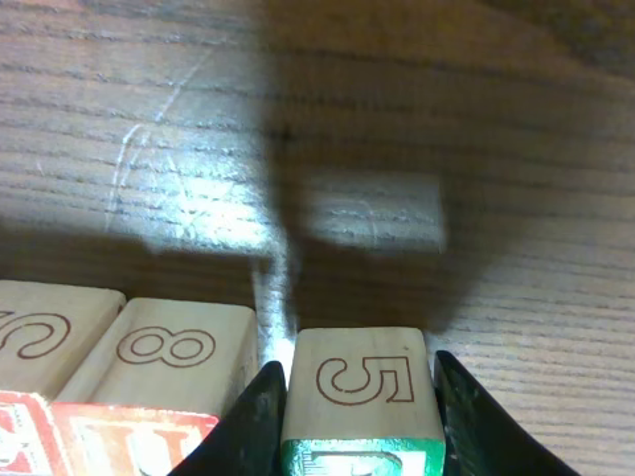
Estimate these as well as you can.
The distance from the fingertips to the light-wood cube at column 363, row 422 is 17 mm.
